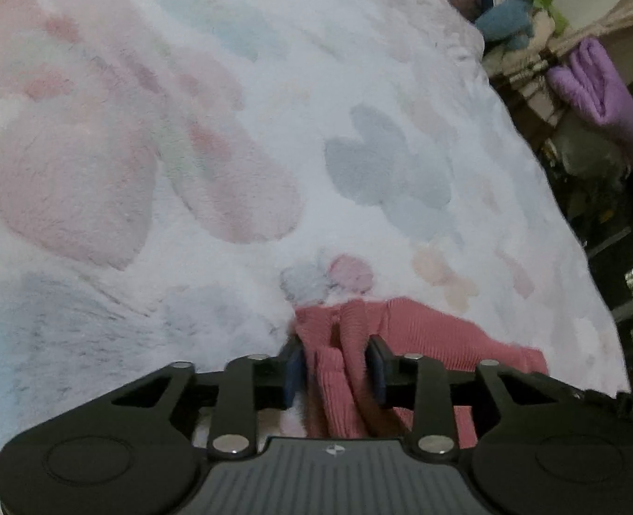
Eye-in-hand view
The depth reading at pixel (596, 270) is 94.2 inches.
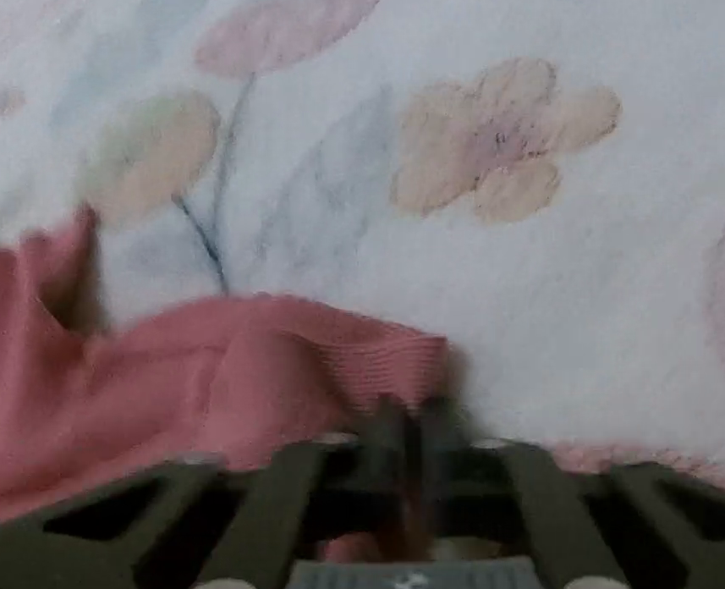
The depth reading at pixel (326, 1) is 11.3 inches.
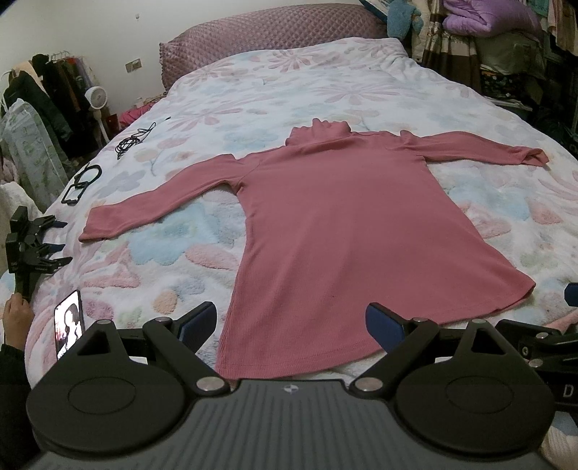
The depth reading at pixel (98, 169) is 31.8 inches.
